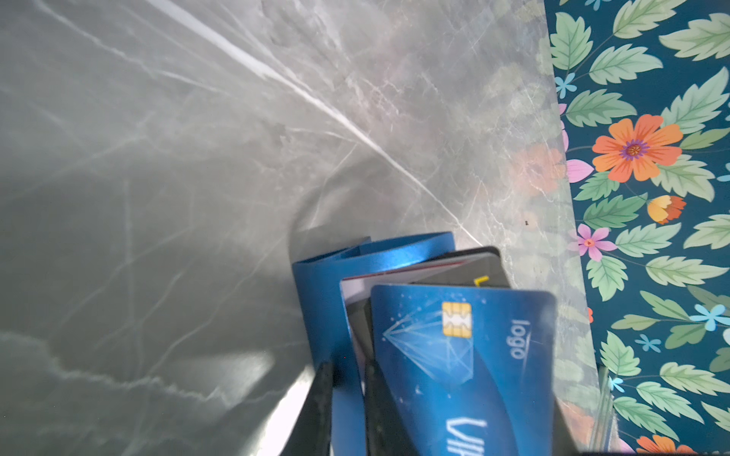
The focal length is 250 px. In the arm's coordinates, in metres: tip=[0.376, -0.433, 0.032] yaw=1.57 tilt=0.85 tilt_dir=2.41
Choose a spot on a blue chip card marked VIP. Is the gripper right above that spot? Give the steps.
Blue chip card marked VIP: pixel (454, 355)
Spot straight below the gripper: (349, 377)
Error right in the picture ≈ 0.011 m
Error up in the picture ≈ 0.013 m
Picture right, in the arm's axes = (cos(yaw), sin(yaw)) = (cos(1.57), sin(1.57)) = (0.001, 1.000)
Picture up, in the arm's axes = (-sin(yaw), cos(yaw)) = (-1.000, 0.001)
Move = error right × picture right + error up × picture up = 0.011 × (0.001, 1.000) + 0.013 × (-1.000, 0.001) = (-0.013, 0.011) m
Goal = tip + move = (0.376, -0.433) + (-0.013, 0.011) = (0.363, -0.422) m
Length of the move = √((-0.013)² + 0.011²) = 0.017 m
Lined up (within 0.02 m)? 0.017 < 0.02, so yes
